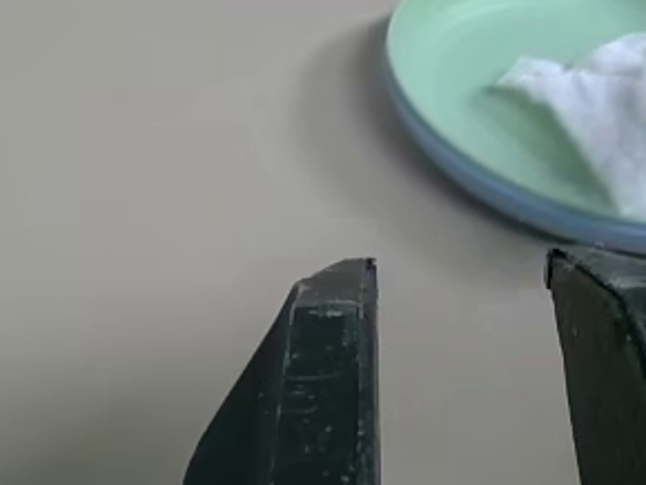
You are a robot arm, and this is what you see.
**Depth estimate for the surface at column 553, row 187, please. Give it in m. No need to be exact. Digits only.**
0.33

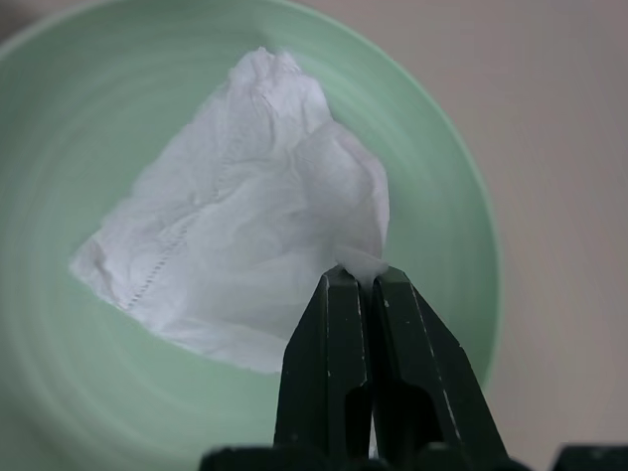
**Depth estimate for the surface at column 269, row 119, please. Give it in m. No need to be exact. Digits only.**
0.13

